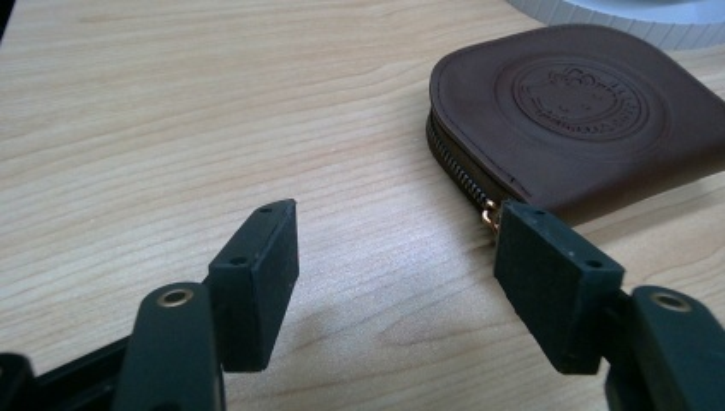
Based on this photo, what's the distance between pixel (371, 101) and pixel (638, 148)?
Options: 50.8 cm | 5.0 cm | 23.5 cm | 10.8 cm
10.8 cm

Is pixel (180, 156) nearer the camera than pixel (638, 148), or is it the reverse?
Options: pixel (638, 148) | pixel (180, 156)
pixel (638, 148)

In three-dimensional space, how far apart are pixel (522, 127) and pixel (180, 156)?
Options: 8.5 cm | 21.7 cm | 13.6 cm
13.6 cm

